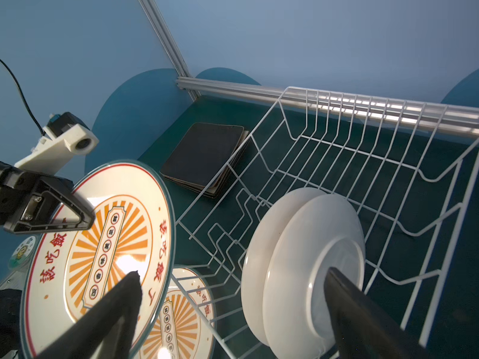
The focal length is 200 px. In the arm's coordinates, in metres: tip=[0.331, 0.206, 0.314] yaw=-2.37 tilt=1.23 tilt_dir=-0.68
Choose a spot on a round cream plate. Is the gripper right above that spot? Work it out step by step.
Round cream plate: at (183, 339)
Spot straight below the gripper: (278, 323)
Gap right in the image ~ -0.180 m
Gap up in the image ~ 0.000 m
Image right, in the arm's axes = (cos(yaw), sin(yaw)) = (cos(-2.37), sin(-2.37)) = (-0.717, -0.697)
Image up, in the arm's axes = (-sin(yaw), cos(yaw)) = (0.697, -0.717)
Move = gap right * image right + gap up * image up = -0.180 * (-0.717, -0.697) + 0.000 * (0.697, -0.717) = (0.129, 0.125) m
Target = tip + move = (0.331, 0.206) + (0.129, 0.125) = (0.460, 0.331) m
Distance to move = sqrt(0.129**2 + 0.125**2) = 0.180 m
Lined up (within 0.02 m)? 0.180 >= 0.02, so no
